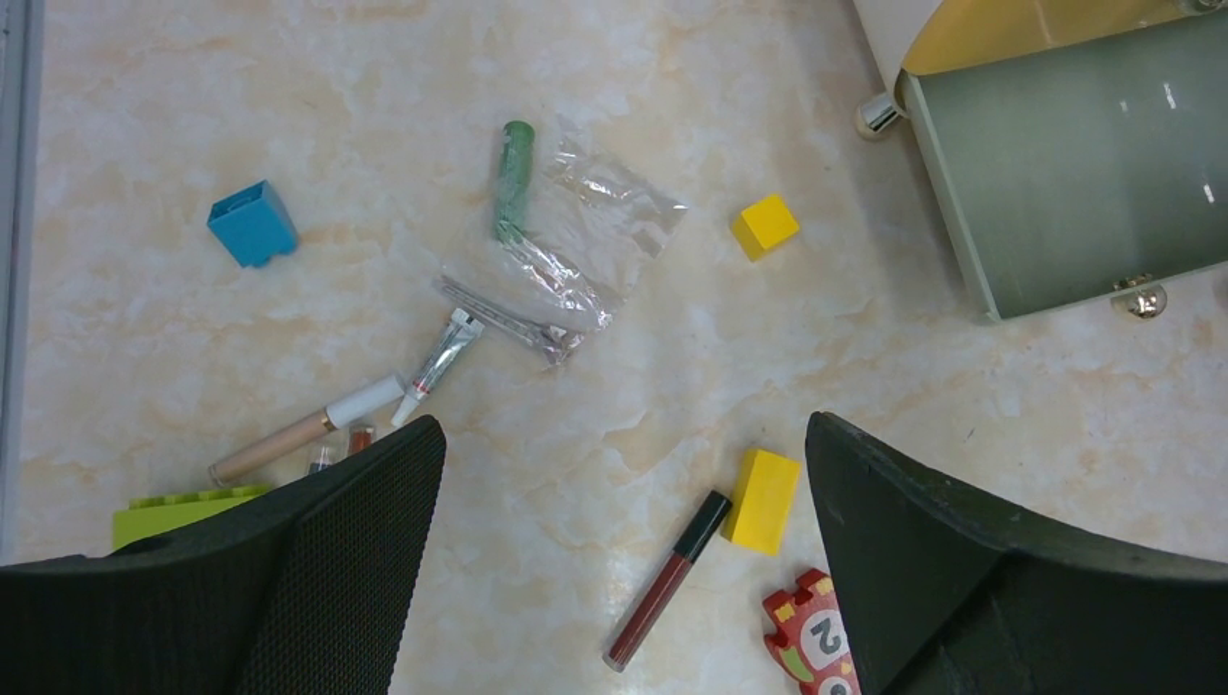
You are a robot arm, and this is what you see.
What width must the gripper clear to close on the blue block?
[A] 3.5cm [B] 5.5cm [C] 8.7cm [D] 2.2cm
A
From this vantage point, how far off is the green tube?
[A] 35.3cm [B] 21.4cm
A
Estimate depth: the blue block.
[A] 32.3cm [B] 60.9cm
A
